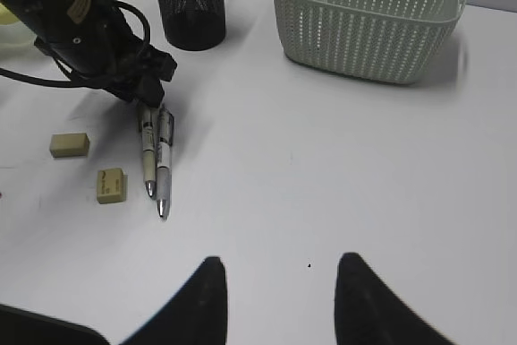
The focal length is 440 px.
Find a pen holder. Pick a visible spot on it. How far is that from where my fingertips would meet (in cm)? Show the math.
Where the fingertips would meet: pixel (284, 290), depth ≈ 12.1 cm
Pen holder: pixel (192, 22), depth ≈ 49.5 cm
Forward = object depth - fingertip depth = 49.5 - 12.1 = 37.4 cm
Right of the fingertips ≈ -10.6 cm
Down from the fingertips ≈ -22.2 cm
Straight-line distance = √(forward² + right² + down²) = √(37.4² + (-10.6)² + (-22.2)²) = 44.8 cm
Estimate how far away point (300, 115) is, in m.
0.463
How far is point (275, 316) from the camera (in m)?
0.334
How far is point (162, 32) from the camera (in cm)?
53.6
